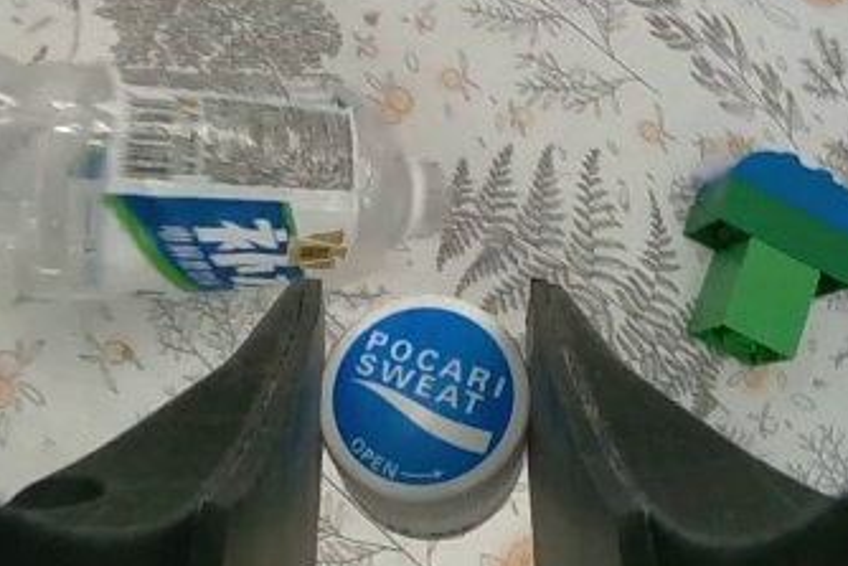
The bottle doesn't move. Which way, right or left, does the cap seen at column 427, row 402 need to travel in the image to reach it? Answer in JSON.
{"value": "left"}
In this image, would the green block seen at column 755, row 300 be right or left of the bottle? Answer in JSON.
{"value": "right"}
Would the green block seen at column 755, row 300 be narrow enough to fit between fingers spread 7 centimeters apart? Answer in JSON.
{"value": true}
